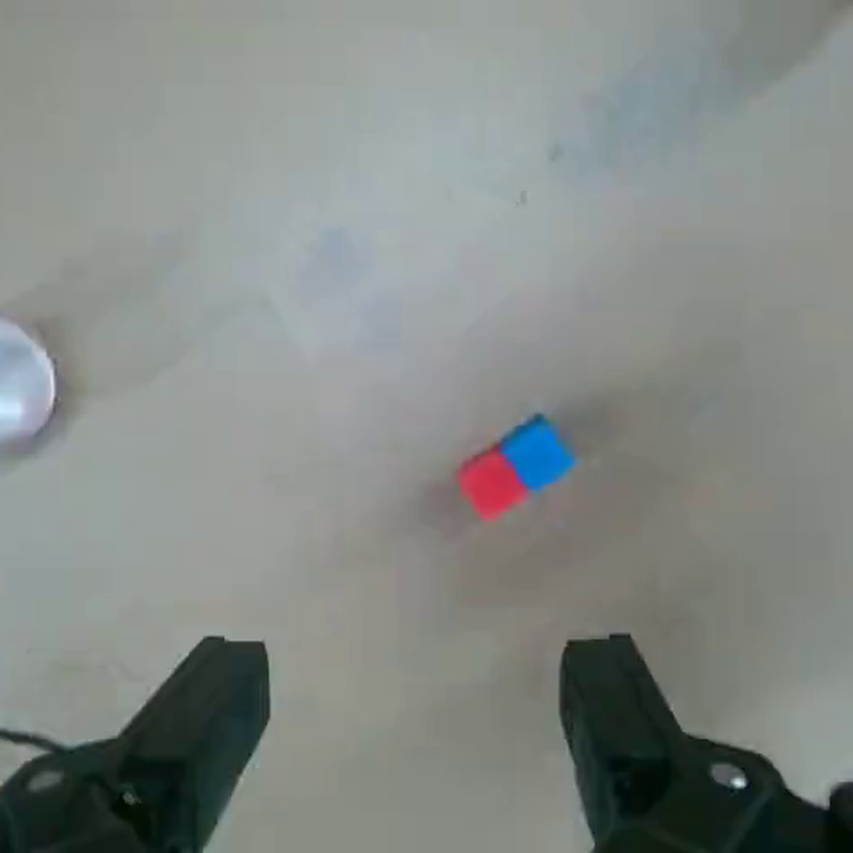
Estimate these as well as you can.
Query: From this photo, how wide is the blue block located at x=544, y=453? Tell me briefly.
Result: 3.7 centimetres wide.
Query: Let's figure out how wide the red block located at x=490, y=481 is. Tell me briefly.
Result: Something like 3.6 centimetres.
